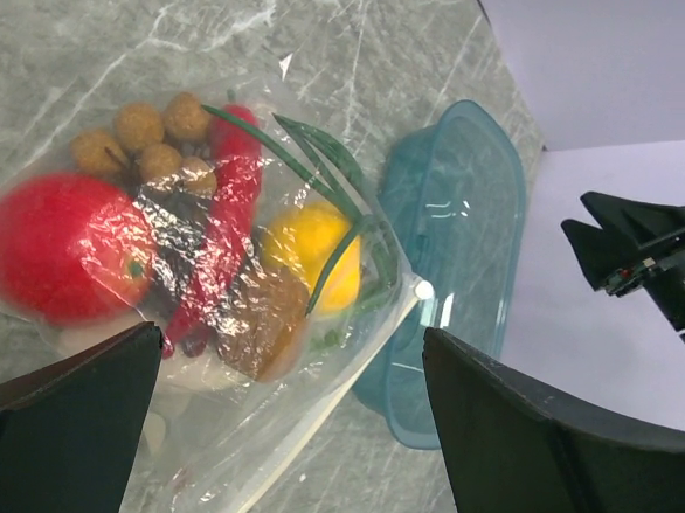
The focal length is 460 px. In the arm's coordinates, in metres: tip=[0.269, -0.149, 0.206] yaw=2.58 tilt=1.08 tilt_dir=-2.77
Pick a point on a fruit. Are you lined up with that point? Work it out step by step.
Fruit: pixel (66, 249)
Going straight down, the gripper lands at: (127, 302)
Offset right in the picture ≈ -0.025 m
Offset up in the picture ≈ 0.027 m
Picture right, in the arm's axes = (cos(yaw), sin(yaw)) = (cos(2.58), sin(2.58)) = (-0.846, 0.533)
Picture up, in the arm's axes = (-sin(yaw), cos(yaw)) = (-0.533, -0.846)
Move = offset right * picture right + offset up * picture up = -0.025 * (-0.846, 0.533) + 0.027 * (-0.533, -0.846) = (0.007, -0.036) m
Goal = tip + move = (0.269, -0.149) + (0.007, -0.036) = (0.276, -0.185) m
Length of the move = sqrt(0.007^2 + (-0.036)^2) = 0.037 m
Lined up (within 0.02 m)? 0.037 >= 0.02, so no
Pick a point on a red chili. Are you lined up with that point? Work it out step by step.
Red chili: pixel (236, 151)
Going straight down, the gripper lands at: (127, 302)
Offset right in the picture ≈ 0.061 m
Offset up in the picture ≈ 0.081 m
Picture right, in the arm's axes = (cos(yaw), sin(yaw)) = (cos(2.58), sin(2.58)) = (-0.846, 0.533)
Picture up, in the arm's axes = (-sin(yaw), cos(yaw)) = (-0.533, -0.846)
Move = offset right * picture right + offset up * picture up = 0.061 * (-0.846, 0.533) + 0.081 * (-0.533, -0.846) = (-0.095, -0.036) m
Goal = tip + move = (0.269, -0.149) + (-0.095, -0.036) = (0.174, -0.185) m
Length of the move = sqrt((-0.095)^2 + (-0.036)^2) = 0.102 m
Lined up (within 0.02 m)? 0.102 >= 0.02, so no
